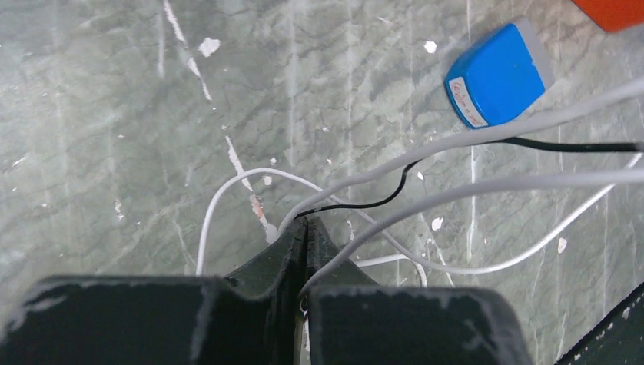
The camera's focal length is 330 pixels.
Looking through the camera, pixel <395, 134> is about 0.169 meters away.
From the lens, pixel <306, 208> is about 0.153 meters away.
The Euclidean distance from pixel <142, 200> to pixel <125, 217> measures 0.009 meters.
